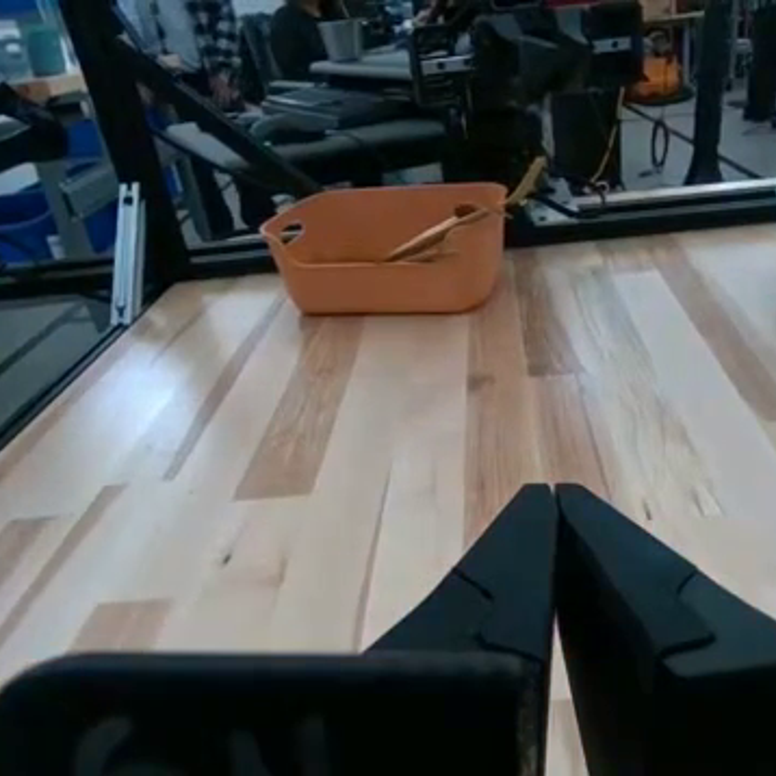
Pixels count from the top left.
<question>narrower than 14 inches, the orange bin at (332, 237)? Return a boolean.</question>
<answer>true</answer>
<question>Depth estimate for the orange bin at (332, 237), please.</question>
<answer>0.703 metres</answer>
